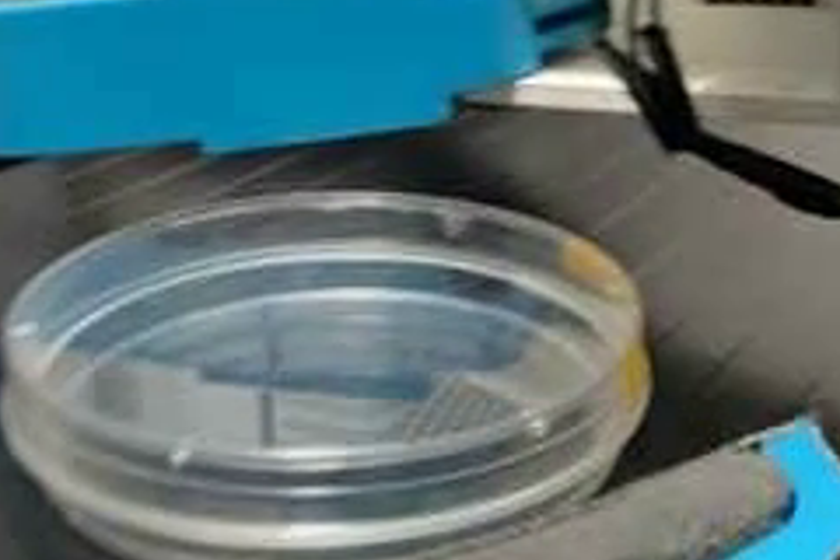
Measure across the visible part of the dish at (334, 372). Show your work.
Physical size ≈ 8.7 cm
Opposite edges: (1, 390), (649, 390)
Size in pixels = 649 - 1 = 648 px
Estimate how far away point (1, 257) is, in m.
0.29
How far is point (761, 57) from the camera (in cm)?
25.4
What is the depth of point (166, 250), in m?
0.25
